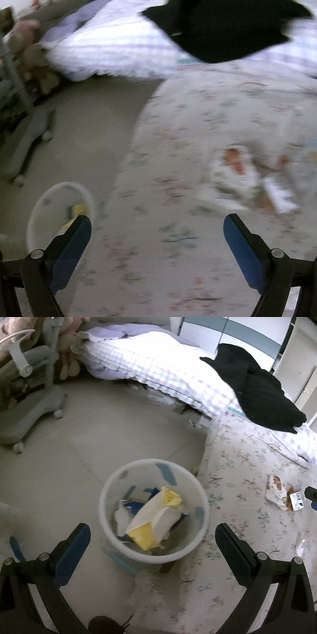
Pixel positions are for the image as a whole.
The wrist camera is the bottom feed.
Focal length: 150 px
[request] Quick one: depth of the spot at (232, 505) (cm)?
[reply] About 24.9cm from the camera.
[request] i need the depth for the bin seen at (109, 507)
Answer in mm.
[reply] It's about 244mm away.
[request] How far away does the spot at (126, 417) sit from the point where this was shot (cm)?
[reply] It's 80.0cm away.
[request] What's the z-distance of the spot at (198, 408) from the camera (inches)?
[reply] About 22.9in.
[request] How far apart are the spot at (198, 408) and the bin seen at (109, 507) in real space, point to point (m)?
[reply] About 0.546m apart.
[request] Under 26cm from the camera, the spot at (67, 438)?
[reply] no
